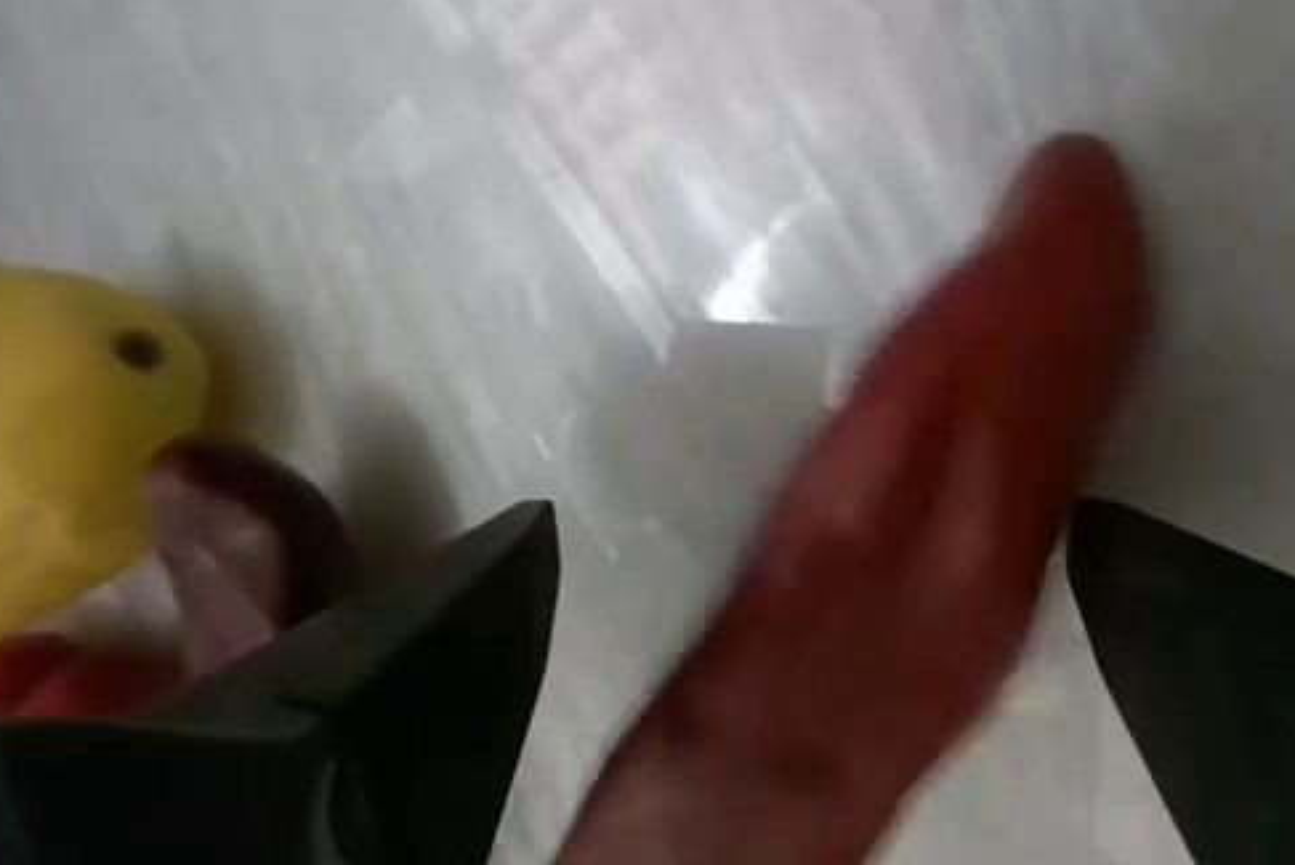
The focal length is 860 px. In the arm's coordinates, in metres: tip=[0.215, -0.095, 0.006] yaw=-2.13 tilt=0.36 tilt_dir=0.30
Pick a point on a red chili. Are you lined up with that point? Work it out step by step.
Red chili: at (910, 570)
Spot straight below the gripper: (814, 544)
Gap right in the picture ≈ 0.013 m
Gap up in the picture ≈ 0.001 m
Picture right, in the arm's axes = (cos(yaw), sin(yaw)) = (cos(-2.13), sin(-2.13)) = (-0.531, -0.848)
Picture up, in the arm's axes = (-sin(yaw), cos(yaw)) = (0.848, -0.531)
Move = gap right * picture right + gap up * picture up = 0.013 * (-0.531, -0.848) + 0.001 * (0.848, -0.531) = (-0.006, -0.012) m
Goal = tip + move = (0.215, -0.095) + (-0.006, -0.012) = (0.209, -0.107) m
Distance to move = sqrt((-0.006)^2 + (-0.012)^2) = 0.013 m
Lined up (within 0.02 m)? 0.013 < 0.02, so yes
